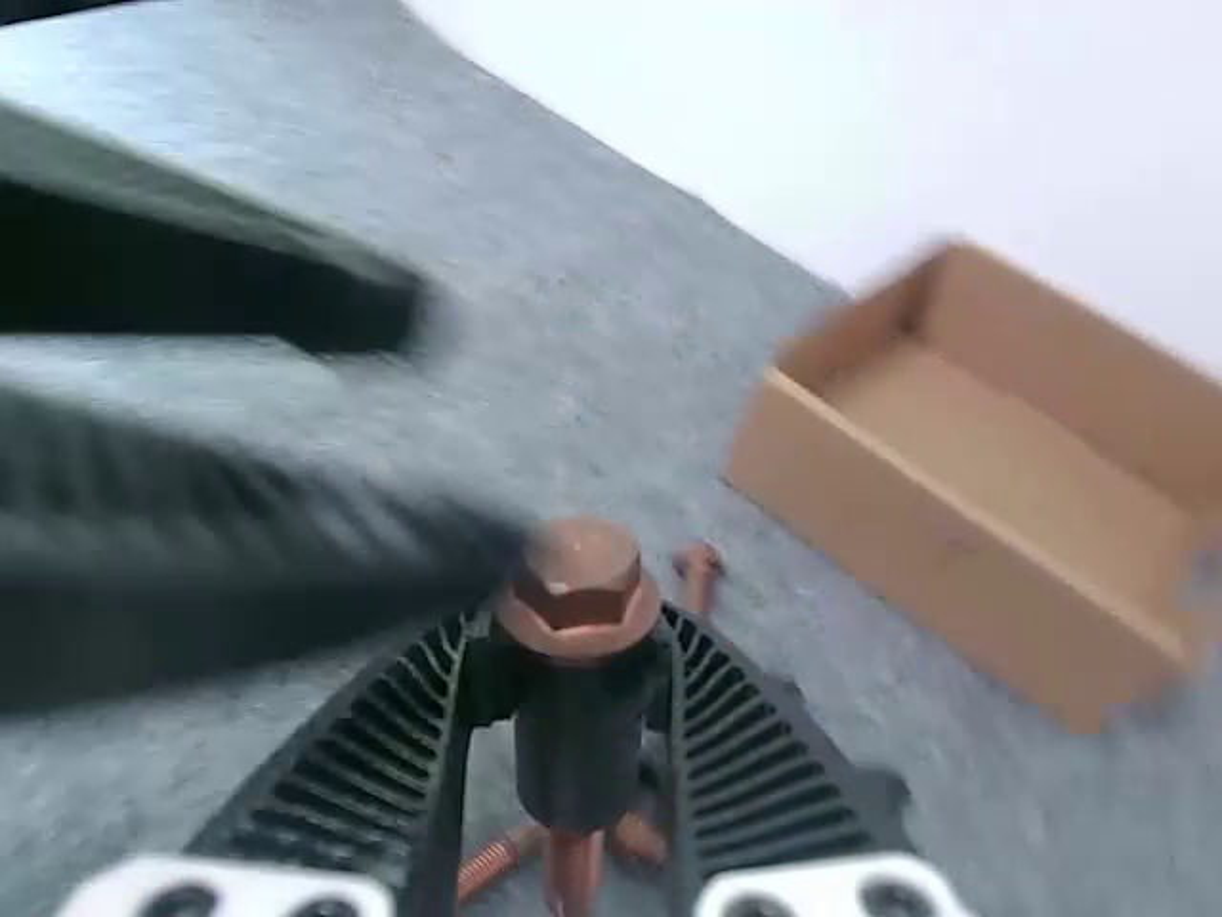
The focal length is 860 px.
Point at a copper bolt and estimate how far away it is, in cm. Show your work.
Position in the image: (697, 564)
Endpoints: (692, 545), (710, 606)
Size in the image = √((710 − 692)² + (606 − 545)²) = 64 px
Real size ≈ 2.6 cm
Distance = focal length × real size ÷ size in the image = 860 × 2.6 ÷ 64 = 34.9 cm
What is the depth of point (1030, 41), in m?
0.418
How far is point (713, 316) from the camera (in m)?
0.487
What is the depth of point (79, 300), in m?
0.099
